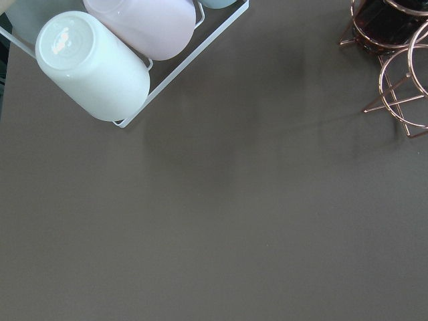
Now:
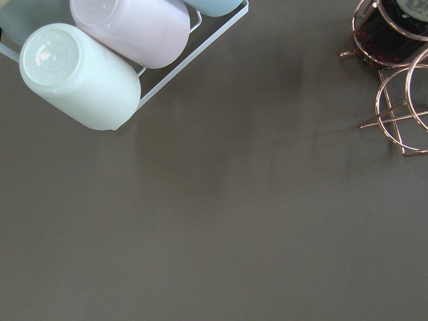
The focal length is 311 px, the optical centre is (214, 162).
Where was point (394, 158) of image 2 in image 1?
[400, 140]
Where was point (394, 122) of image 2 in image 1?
[398, 105]
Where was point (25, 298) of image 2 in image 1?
[36, 299]
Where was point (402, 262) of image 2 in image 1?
[416, 243]
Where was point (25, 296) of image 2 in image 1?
[36, 297]
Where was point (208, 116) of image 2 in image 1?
[214, 109]
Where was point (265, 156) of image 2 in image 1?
[273, 145]
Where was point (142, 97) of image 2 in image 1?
[149, 93]
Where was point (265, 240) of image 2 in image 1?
[277, 228]
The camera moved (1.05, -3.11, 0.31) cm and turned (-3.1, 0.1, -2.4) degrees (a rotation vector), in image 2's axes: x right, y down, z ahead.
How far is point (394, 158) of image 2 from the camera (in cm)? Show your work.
In image 1: (400, 140)
Lens distortion: small
Corrected for the turn = (400, 140) rotated by (3.1, -0.1, 2.4) degrees = (401, 131)
Parallax in y = 131 − 158 = -27 px
Pixels from centre = 131 − 162 = -31 px
Depth = (focal length × move down − pixels from centre × move ahead) / parallax = (311 × (-3.11) − (-31) × 0.31) / (-27) = (-967.21 − (-9.61)) / (-27) = -957.6 / (-27) = 35.5 cm
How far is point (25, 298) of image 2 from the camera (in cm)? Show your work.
In image 1: (36, 299)
Lens distortion: small
Corrected for the turn = (36, 299) rotated by (3.1, -0.1, 2.4) degrees = (34, 272)
Parallax in y = 272 − 298 = -26 px
Pixels from centre = 272 − 162 = 110 px
Depth = (focal length × move down − pixels from centre × move ahead) / parallax = (311 × (-3.11) − 110 × 0.31) / (-26) = (-967.21 − 34.1) / (-26) = -1001.31 / (-26) = 38.5 cm
